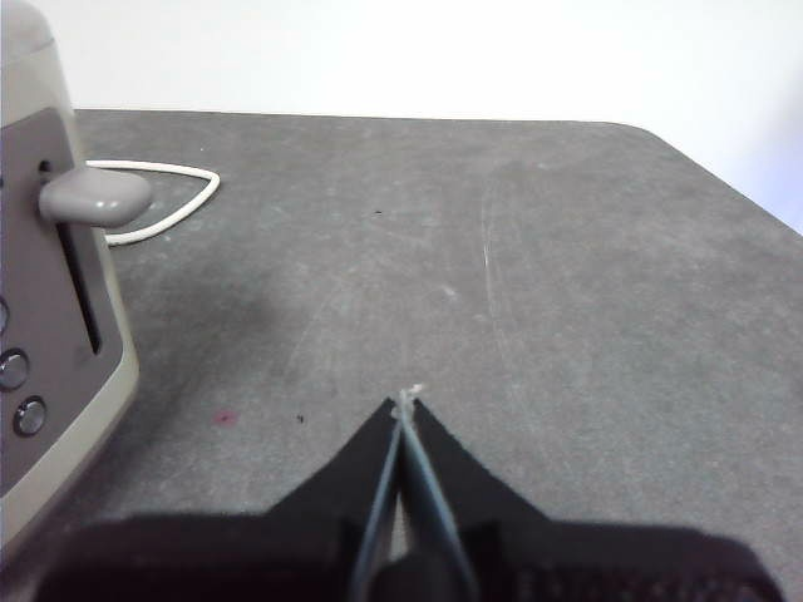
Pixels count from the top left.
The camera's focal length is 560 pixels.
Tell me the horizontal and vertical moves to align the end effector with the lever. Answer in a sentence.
The lateral and vertical move bringing the gripper in line with the lever is 10.6 centimeters to the left and 3.7 centimeters up.

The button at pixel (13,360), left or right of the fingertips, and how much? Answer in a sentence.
Centering the tool tip on the button at pixel (13,360) calls for a sideways translation of 12.8 centimeters to the left.

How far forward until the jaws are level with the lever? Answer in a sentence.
The lever lies ahead of the gripper tips, along the gripper axis, by 7.2 centimeters.

